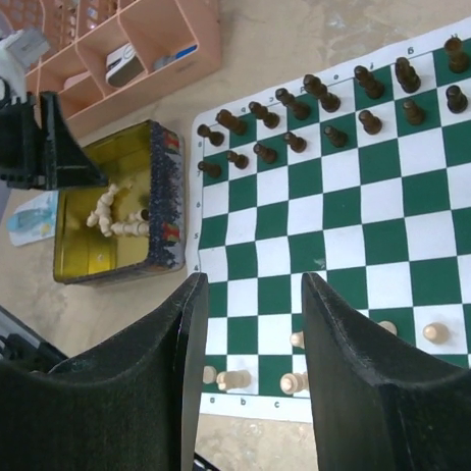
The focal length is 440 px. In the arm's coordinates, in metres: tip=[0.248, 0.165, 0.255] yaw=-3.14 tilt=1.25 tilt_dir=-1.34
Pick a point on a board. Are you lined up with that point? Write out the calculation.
Board: pixel (396, 213)
Spot straight below the gripper: (430, 325)
Error right in the image ≈ -0.020 m
Error up in the image ≈ 0.094 m
Image right, in the arm's axes = (cos(yaw), sin(yaw)) = (cos(-3.14), sin(-3.14)) = (-1.000, -0.002)
Image up, in the arm's axes = (-sin(yaw), cos(yaw)) = (0.002, -1.000)
Move = error right · image right + error up · image up = -0.020 · (-1.000, -0.002) + 0.094 · (0.002, -1.000) = (0.020, -0.094) m
New position = tip + move = (0.248, 0.165) + (0.020, -0.094) = (0.268, 0.071) m
Distance to move = √(0.020² + (-0.094)²) = 0.096 m
Lined up (within 0.02 m)? 0.096 ≥ 0.02, so no
